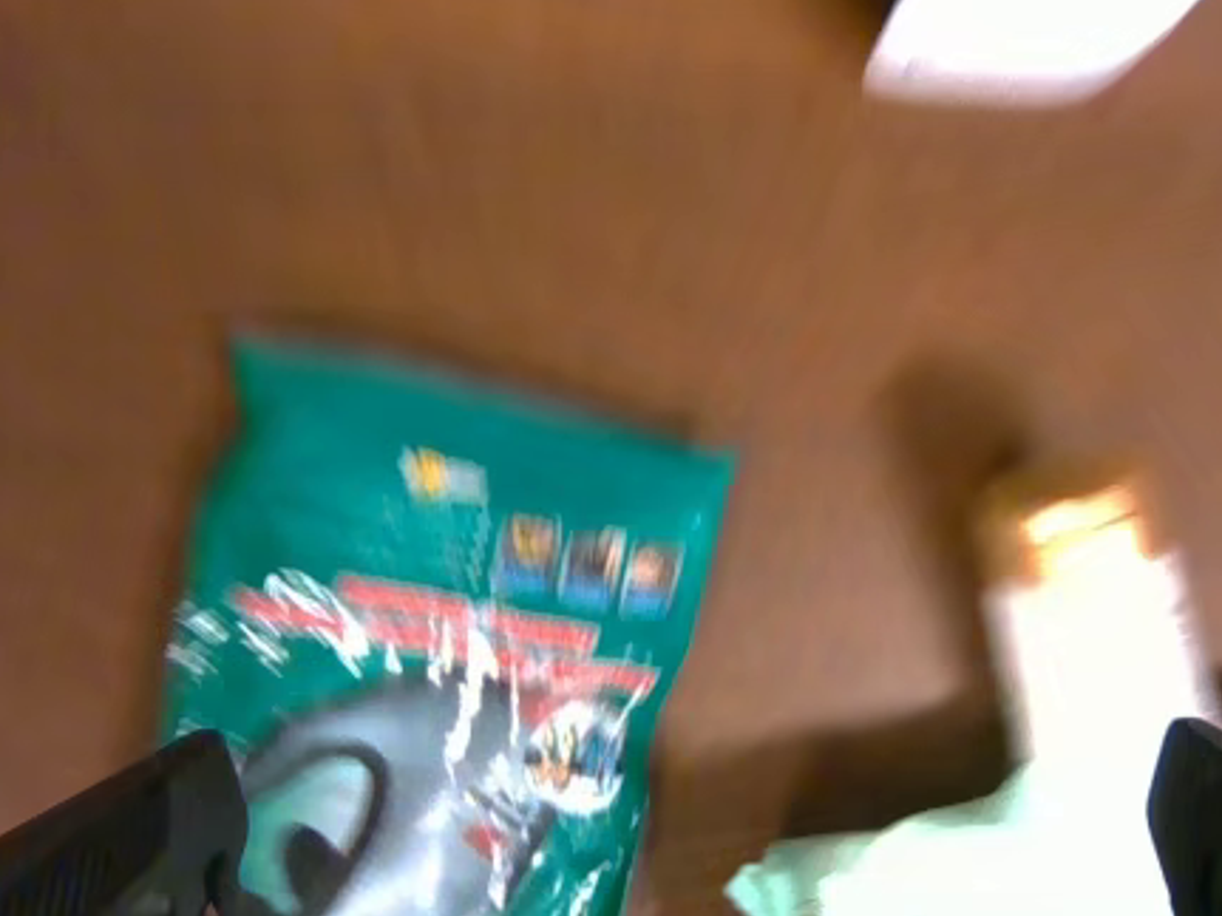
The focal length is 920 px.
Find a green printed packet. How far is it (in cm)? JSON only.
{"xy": [452, 540], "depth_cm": 22.9}
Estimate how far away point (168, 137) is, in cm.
22.8
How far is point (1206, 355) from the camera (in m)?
0.295
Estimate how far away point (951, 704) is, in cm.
28.6
